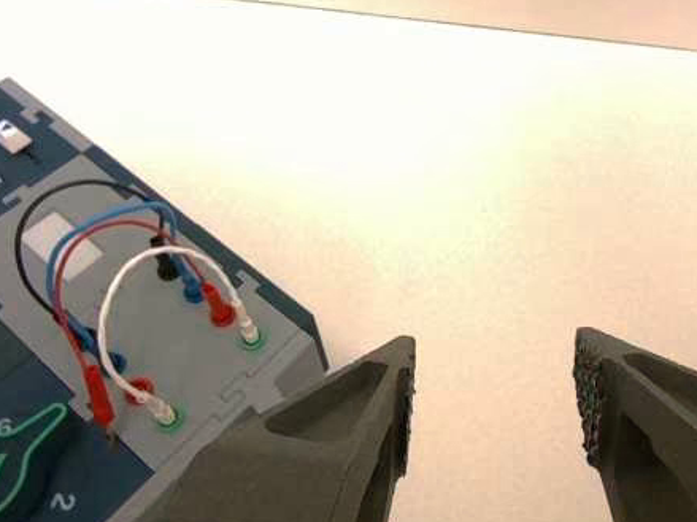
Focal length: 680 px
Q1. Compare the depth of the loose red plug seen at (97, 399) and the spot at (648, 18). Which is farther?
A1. the spot at (648, 18)

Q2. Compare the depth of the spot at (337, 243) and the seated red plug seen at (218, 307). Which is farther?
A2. the spot at (337, 243)

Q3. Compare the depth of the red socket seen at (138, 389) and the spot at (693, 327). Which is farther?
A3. the spot at (693, 327)

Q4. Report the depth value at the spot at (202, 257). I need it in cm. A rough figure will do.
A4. 39 cm

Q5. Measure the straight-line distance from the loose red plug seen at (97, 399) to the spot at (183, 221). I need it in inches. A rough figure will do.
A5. 5 in

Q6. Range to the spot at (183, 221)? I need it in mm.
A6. 425 mm

